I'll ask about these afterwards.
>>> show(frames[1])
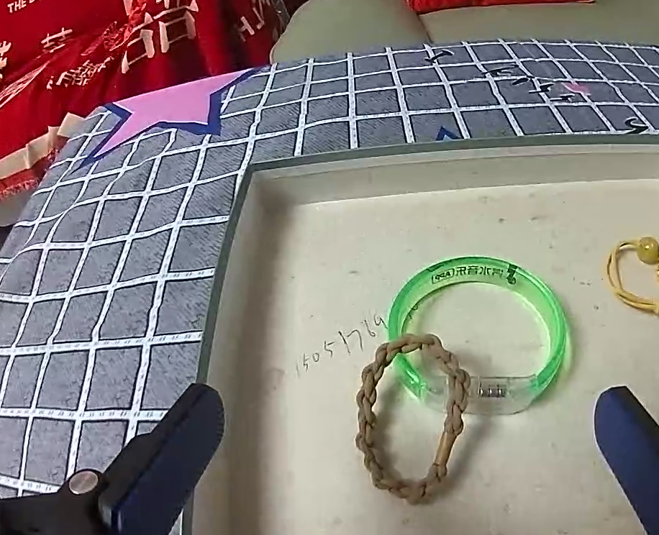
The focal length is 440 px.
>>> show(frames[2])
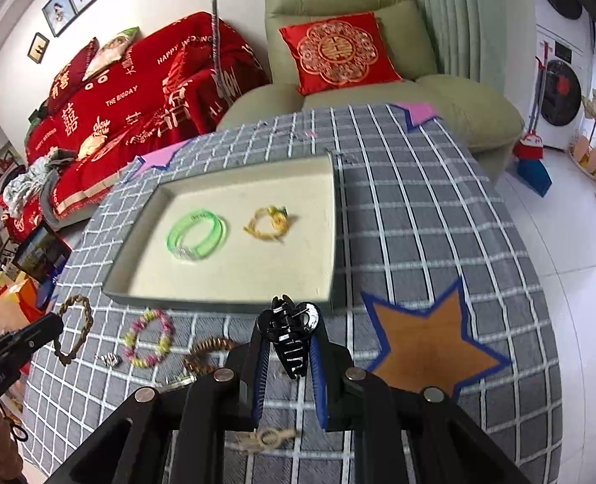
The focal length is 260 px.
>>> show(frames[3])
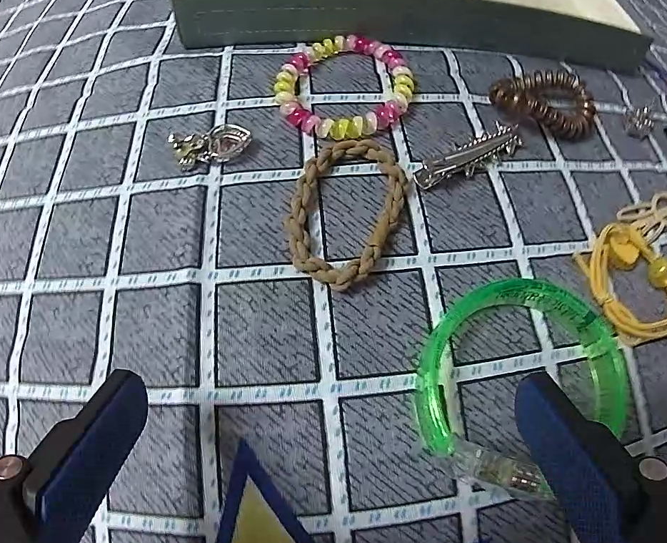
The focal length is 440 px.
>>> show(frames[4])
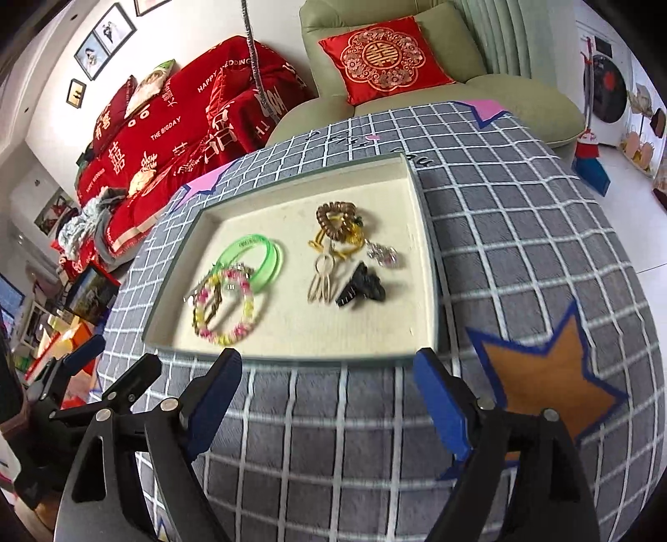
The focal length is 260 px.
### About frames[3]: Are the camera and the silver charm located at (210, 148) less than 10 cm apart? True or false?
false

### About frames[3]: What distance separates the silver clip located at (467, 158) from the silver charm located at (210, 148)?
11 cm

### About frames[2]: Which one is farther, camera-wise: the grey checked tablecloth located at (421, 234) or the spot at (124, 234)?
the spot at (124, 234)

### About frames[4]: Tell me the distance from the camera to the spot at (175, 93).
106 cm

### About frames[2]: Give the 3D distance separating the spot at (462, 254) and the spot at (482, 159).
62 cm

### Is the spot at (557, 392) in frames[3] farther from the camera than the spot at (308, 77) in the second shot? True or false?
false

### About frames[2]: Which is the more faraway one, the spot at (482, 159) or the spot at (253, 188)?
the spot at (482, 159)

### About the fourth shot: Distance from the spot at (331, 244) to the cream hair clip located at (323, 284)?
4 cm

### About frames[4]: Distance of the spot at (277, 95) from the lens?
94 cm

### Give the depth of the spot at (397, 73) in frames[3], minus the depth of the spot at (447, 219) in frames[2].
-7 cm

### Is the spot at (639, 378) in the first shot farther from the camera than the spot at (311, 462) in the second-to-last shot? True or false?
true

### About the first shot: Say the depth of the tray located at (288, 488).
16 cm

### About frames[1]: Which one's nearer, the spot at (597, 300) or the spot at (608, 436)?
the spot at (608, 436)

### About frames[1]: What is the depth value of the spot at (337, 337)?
20 cm

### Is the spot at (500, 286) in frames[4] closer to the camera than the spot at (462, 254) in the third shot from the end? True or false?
true

